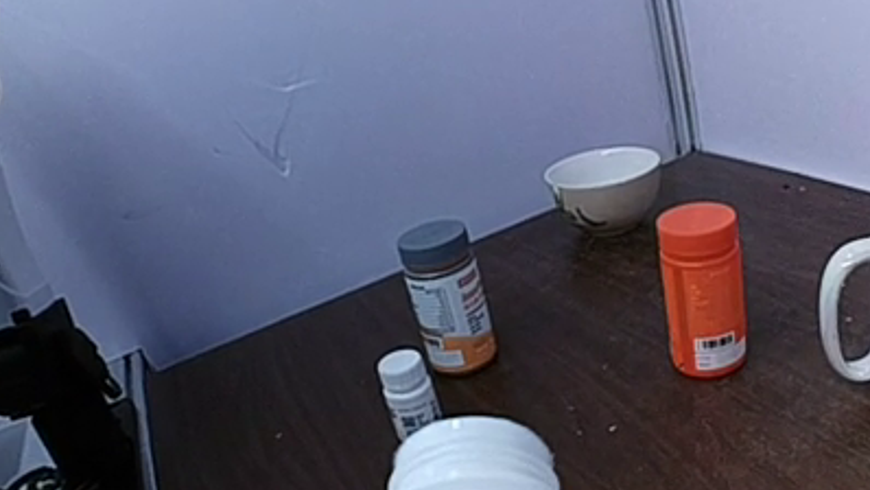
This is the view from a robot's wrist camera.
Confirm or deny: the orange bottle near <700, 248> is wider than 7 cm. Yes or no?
No
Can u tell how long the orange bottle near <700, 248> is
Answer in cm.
11.6 cm
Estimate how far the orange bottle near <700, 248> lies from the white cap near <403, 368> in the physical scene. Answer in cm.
20.2 cm
